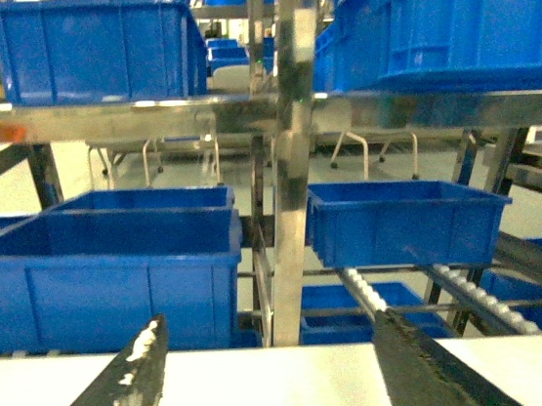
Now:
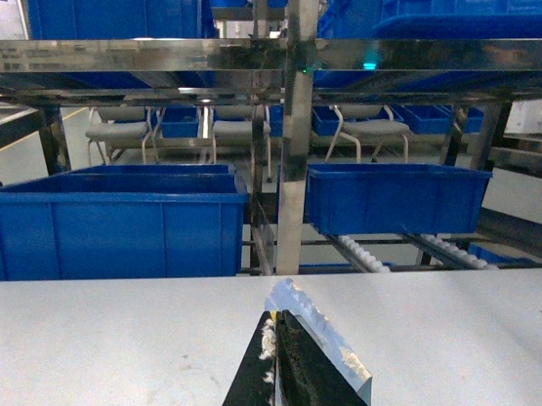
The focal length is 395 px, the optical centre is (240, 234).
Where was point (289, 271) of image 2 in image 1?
[289, 339]
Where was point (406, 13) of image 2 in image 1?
[418, 66]
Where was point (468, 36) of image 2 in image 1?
[491, 85]
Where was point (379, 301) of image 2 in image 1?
hidden
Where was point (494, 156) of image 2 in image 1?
[512, 173]
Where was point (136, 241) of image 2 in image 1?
[121, 305]
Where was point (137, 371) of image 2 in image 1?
out of view
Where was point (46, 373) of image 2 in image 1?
out of view
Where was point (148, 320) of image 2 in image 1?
out of view
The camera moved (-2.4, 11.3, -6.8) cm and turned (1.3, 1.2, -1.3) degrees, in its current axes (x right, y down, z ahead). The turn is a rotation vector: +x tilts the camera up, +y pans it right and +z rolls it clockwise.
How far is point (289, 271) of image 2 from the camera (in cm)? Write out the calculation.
Same point in image 1: (289, 339)
Lens distortion: small
With the camera's turn undone = (289, 339) rotated by (-1.3, -1.2, 1.3) degrees = (278, 349)
Shift in y = 349 − 271 = 78 px
Pixels from centre = 349 − 234 = 115 px
Depth = (focal length × move down − pixels from centre × move ahead) ÷ shift = (395 × 11.3 − 115 × (-6.8)) ÷ 78 = (4463.5 − (-782)) ÷ 78 = 5245.5 ÷ 78 = 67.2 cm
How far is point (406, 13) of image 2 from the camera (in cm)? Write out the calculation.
Same point in image 1: (418, 66)
Lens distortion: small
With the camera's turn undone = (418, 66) rotated by (-1.3, -1.2, 1.3) degrees = (410, 82)
Shift in y = 82 − 13 = 69 px
Pixels from centre = 82 − 234 = -152 px
Depth = (focal length × move down − pixels from centre × move ahead) ÷ shift = (395 × 11.3 − (-152) × (-6.8)) ÷ 69 = (4463.5 − 1033.6) ÷ 69 = 3429.9 ÷ 69 = 49.7 cm
